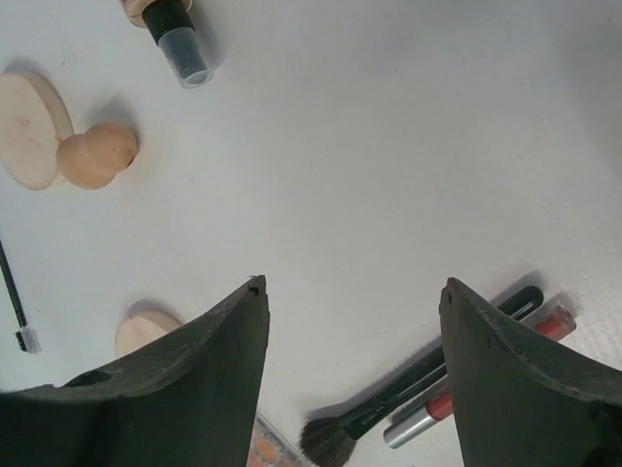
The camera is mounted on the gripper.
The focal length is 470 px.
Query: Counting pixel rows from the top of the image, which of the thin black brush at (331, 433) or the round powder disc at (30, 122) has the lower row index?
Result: The round powder disc
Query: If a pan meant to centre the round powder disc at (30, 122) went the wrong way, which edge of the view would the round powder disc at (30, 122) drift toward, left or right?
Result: Left
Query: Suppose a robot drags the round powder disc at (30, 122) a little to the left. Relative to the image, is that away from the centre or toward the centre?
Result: Away from the centre
